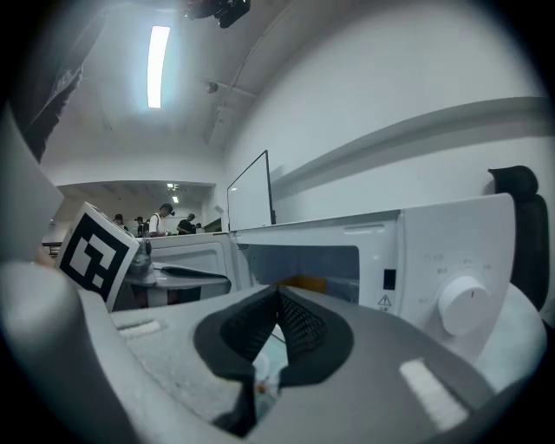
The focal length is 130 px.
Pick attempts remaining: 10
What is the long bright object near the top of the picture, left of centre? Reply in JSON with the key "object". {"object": "ceiling light"}
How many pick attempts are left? 10 pick attempts
I'd like the distance from the camera to the point near x=303, y=282. Roughly 0.370 m.
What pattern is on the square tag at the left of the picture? It has a blocky black and white pattern with a white border.
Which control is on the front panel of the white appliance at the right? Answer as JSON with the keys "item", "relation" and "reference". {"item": "round white knob", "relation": "on", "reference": "front panel of the white appliance"}
